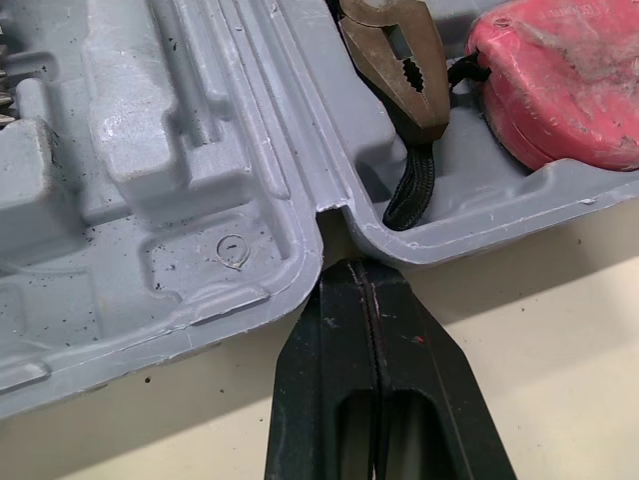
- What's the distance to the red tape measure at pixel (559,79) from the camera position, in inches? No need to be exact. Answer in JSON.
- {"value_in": 4}
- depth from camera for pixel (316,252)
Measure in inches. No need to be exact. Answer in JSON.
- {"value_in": 3}
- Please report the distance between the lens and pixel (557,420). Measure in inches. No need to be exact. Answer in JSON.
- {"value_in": 4}
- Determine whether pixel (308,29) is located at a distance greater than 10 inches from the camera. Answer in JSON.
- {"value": false}
